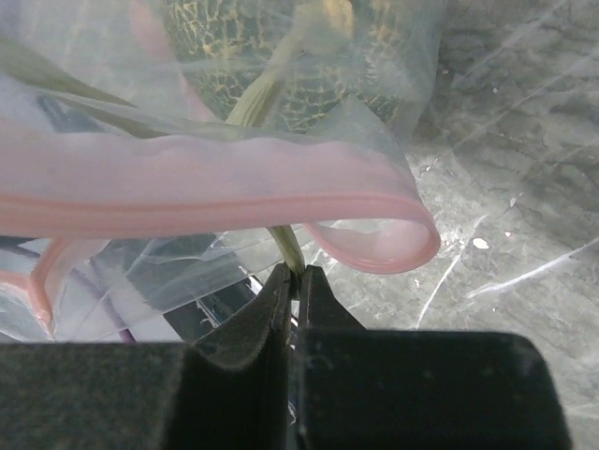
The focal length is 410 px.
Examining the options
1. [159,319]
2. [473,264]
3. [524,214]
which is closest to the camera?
[524,214]

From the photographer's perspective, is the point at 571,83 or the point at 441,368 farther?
the point at 571,83

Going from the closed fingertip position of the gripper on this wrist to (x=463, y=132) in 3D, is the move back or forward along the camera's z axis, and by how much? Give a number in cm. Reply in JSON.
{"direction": "forward", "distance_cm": 6.9}

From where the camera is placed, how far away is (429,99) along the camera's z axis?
225mm

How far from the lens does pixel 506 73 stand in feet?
0.660

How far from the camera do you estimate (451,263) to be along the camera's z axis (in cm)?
23.4

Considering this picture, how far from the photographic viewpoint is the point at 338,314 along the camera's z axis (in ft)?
0.311

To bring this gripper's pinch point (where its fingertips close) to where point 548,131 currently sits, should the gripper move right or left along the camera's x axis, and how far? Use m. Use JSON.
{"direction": "right", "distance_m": 0.122}

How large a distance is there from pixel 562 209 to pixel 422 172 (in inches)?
2.95

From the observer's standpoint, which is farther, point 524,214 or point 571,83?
point 524,214

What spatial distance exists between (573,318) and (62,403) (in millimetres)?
234

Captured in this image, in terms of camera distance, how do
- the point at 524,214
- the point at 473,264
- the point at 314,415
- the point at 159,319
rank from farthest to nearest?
the point at 159,319
the point at 473,264
the point at 524,214
the point at 314,415

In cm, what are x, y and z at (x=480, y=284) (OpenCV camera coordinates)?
(10.3, 3.4, 22.6)

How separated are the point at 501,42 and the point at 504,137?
48mm

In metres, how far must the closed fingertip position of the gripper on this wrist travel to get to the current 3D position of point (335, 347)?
0.116

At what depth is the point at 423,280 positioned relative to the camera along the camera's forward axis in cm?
24.7

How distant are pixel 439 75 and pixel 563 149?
75 millimetres

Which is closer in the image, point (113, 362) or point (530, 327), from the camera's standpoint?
point (113, 362)

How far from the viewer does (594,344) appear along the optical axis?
0.197 metres

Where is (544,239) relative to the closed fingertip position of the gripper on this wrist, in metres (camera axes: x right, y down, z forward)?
(0.125, -0.010, 0.053)

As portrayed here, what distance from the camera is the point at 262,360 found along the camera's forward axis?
0.064 meters

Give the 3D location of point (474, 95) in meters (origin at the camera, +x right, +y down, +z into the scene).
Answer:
(0.094, -0.069, 0.212)

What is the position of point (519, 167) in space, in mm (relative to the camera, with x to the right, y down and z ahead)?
(114, -30, 204)

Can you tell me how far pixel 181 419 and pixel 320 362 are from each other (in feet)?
0.040

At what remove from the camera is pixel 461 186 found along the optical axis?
224mm

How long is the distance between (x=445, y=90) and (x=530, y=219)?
8.3 centimetres

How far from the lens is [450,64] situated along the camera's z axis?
0.711 ft
